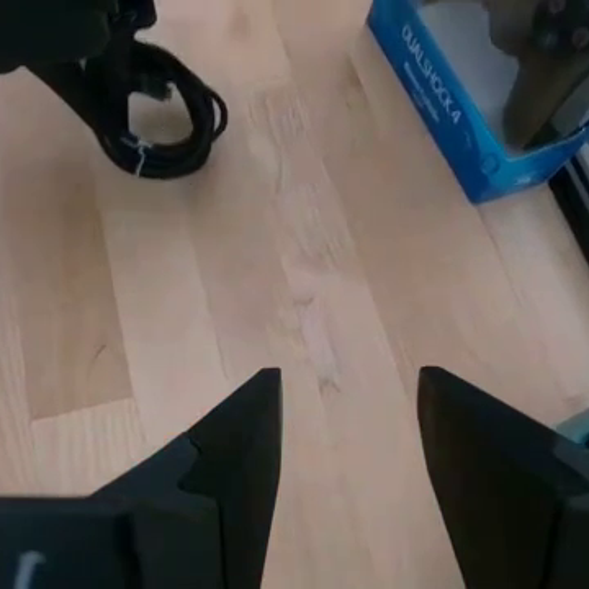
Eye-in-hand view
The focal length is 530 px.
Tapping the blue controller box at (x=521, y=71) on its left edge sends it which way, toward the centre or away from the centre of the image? away from the centre
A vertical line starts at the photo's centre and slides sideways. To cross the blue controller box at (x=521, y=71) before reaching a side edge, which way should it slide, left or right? right
